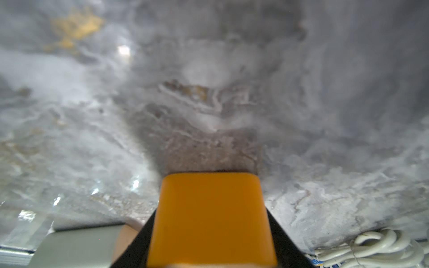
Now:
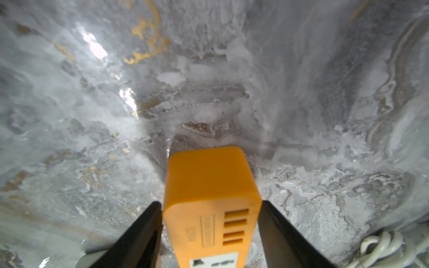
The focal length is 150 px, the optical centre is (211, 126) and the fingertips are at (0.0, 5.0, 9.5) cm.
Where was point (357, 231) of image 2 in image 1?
[361, 227]
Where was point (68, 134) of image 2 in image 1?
out of view
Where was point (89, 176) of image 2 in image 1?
[11, 156]
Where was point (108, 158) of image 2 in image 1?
[32, 133]
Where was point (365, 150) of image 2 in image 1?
out of view
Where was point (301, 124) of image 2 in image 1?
[374, 107]
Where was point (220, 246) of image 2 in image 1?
out of view
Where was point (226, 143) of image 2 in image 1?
[238, 127]
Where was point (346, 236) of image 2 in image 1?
[348, 230]
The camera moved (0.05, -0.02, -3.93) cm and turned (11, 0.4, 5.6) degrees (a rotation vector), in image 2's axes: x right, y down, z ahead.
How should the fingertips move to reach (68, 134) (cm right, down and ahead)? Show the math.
Match in image 1: out of view, so can't triangulate
Estimated depth ≈ 7.6 cm
Right of the camera = (x - centre x) · depth / focal length = (68 - 211) · 7.6 / 150 = -7.2 cm
Down from the camera = (y - centre y) · depth / focal length = (134 - 126) · 7.6 / 150 = 0.4 cm
Offset = (right, down, depth) - fingertips = (-7.2, 0.4, 7.6) - (0.0, 5.0, 9.5) = (-7.2, -4.6, -1.9) cm
Would closing now pinch that exact spot? no
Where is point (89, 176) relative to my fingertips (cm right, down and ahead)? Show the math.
Match in image 1: (11, 156)
Lens distortion: small
Without the rotation = (11, 156) rotated by (-11, -0.4, -5.6) degrees = (-1, 210)
Shift in x = -1 - 89 = -90 px
Pixels from centre = -1 - 211 = -212 px
Depth = (focal length · move right - pixels from centre · move ahead) / shift = (150 · 0.05 - (-212) · (-3.93)) / (-90) = (7.5 - 833.16) / (-90) = -825.66 / (-90) = 9.2 cm
Right of the camera ≈ -7.5 cm
Down from the camera ≈ 2.9 cm
Offset = (right, down, depth) - fingertips = (-7.5, 2.9, 9.2) - (0.0, 5.0, 9.5) = (-7.5, -2.1, -0.3) cm
Would closing now pinch that exact spot? no
